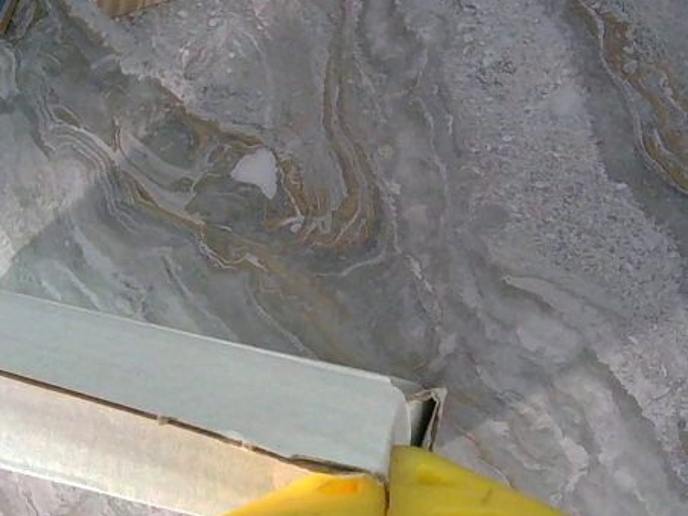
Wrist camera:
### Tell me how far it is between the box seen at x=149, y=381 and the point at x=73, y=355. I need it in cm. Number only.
1.6

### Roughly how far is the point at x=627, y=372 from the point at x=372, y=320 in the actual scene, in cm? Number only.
9.7

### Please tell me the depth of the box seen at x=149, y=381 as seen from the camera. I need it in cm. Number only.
9.7

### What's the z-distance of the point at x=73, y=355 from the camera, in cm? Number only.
10.3

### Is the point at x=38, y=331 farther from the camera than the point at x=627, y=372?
No

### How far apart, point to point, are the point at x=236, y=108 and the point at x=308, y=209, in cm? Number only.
5.5

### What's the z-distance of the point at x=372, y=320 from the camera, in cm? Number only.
23.3

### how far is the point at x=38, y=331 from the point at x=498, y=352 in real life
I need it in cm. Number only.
16.2

